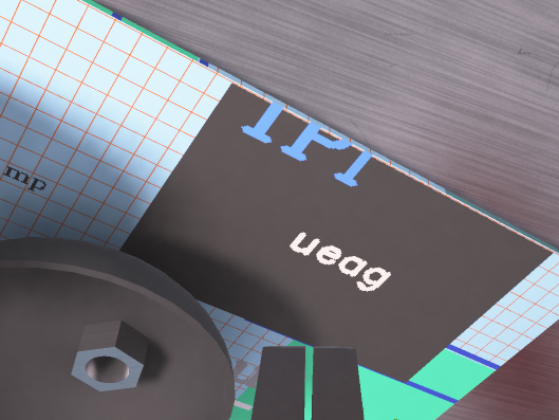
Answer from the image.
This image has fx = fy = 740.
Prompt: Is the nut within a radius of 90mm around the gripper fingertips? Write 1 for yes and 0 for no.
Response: 0

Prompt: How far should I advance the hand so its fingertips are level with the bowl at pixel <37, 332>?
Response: 138mm

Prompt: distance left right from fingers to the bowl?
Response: 114mm left

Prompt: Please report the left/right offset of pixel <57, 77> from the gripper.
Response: 82mm left

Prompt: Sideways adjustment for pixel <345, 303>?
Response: 10mm right

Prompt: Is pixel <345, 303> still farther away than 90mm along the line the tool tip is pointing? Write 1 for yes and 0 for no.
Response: 1

